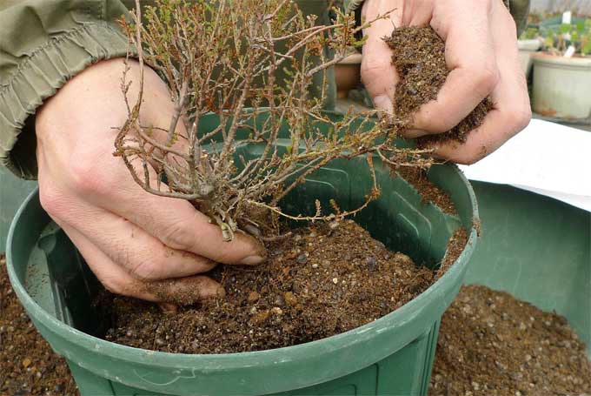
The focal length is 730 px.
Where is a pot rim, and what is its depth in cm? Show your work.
Pixel: (232, 357)
Edge pixels: (37, 318), (437, 298)
Size in pixels = sqrt((437 - 37)^2 + (318 - 298)^2) = 400 px
Actual size ≈ 22.5 cm
Distance = focal length * actual size / size in pixels = 730 * 22.5 / 400 = 41.1 cm
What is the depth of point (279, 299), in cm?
48.6
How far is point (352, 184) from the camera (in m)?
0.568
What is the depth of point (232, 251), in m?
0.486
